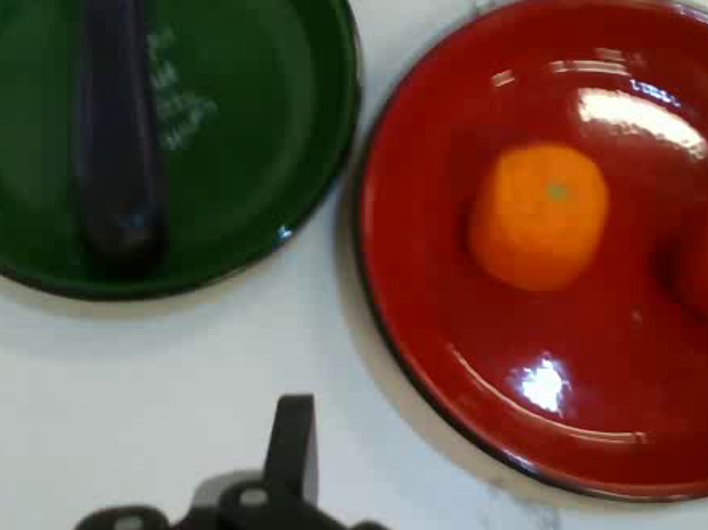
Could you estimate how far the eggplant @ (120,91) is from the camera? 17.1 inches.
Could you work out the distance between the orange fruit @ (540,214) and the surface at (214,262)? 5.8 inches.
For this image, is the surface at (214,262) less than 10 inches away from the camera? Nope.
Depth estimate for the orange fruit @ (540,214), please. 16.5 inches.
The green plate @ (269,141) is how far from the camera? 18.5 inches.
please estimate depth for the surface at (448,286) 17.9 inches.
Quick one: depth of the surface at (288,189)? 17.9 inches.
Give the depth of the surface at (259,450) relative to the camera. 17.1 inches.
